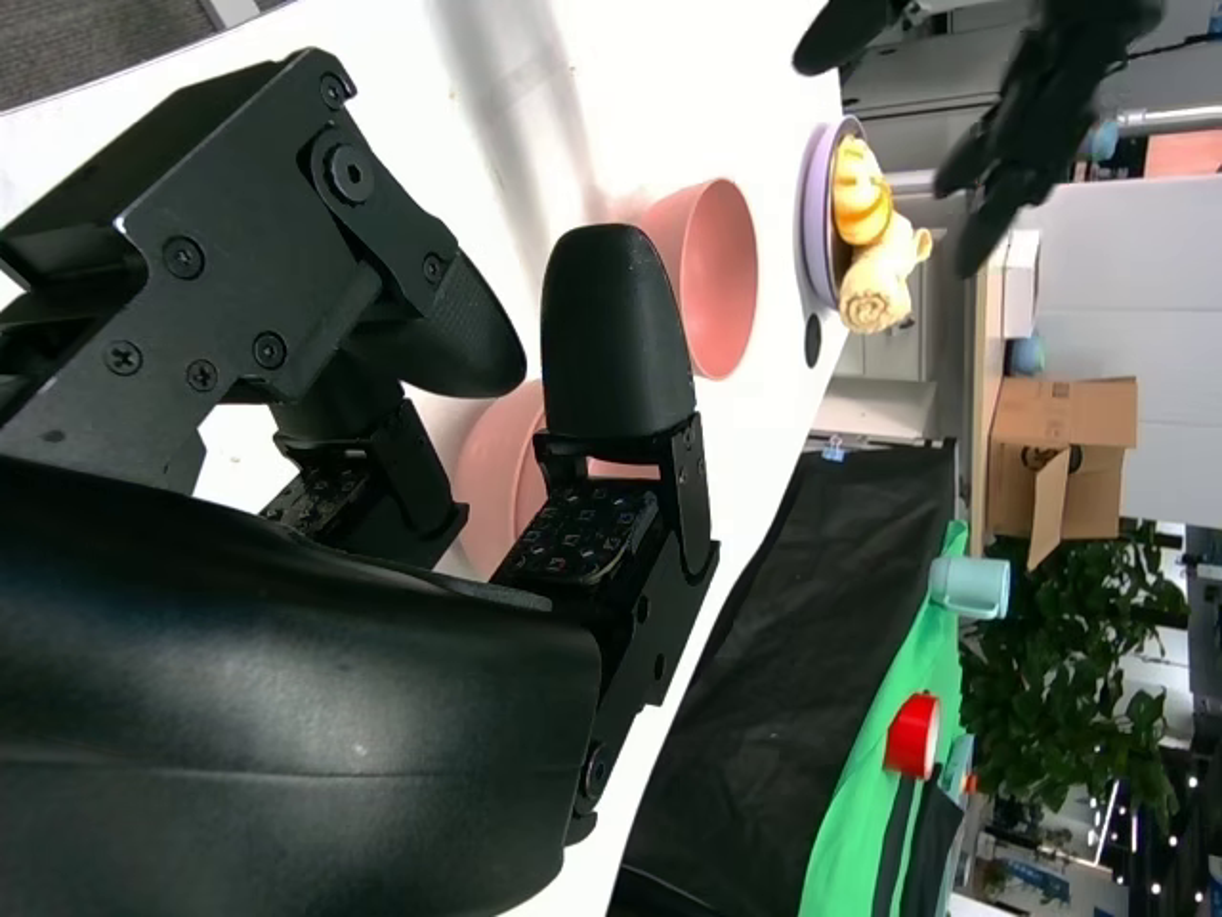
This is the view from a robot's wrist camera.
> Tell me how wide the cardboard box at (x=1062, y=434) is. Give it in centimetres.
I'd put it at 32 centimetres.
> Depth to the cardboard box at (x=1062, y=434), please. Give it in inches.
Roughly 70 inches.
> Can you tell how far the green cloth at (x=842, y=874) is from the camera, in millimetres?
Approximately 775 millimetres.
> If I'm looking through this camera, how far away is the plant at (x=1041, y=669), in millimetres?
3380 millimetres from the camera.
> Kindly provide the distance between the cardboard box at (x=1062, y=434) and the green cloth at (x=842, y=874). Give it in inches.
Best guess: 55 inches.
